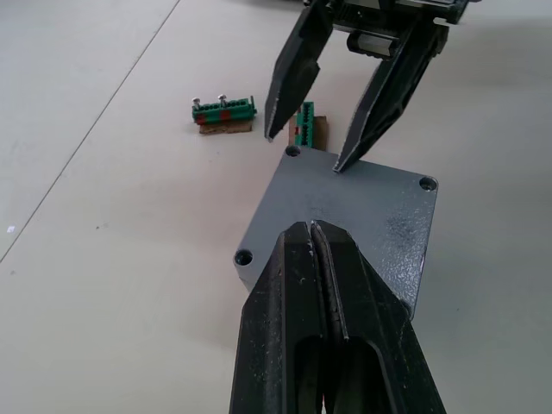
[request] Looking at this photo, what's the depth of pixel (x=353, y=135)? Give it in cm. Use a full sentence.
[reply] The distance between the lens and pixel (x=353, y=135) is 13.2 cm.
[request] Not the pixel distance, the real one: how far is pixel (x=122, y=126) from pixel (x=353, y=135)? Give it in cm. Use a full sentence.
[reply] The estimated distance from pixel (x=353, y=135) to pixel (x=122, y=126) is 18.3 cm.
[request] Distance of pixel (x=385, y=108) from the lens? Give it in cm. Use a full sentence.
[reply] The range from the camera to pixel (x=385, y=108) is 13.1 cm.
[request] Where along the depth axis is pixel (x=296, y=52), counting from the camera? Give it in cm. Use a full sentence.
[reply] Along the camera's viewing axis, pixel (x=296, y=52) is 14.7 cm out.
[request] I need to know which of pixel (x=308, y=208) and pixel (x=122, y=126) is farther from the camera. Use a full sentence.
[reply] Of pixel (x=308, y=208) and pixel (x=122, y=126), the one sitting further away is pixel (x=122, y=126).
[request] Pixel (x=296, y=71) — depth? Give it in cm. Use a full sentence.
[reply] The depth at pixel (x=296, y=71) is 15.0 cm.
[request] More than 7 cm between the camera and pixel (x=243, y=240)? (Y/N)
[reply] Y.
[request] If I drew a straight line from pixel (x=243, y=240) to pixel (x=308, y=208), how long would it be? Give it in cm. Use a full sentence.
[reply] The actual distance between pixel (x=243, y=240) and pixel (x=308, y=208) is close to 2.8 cm.
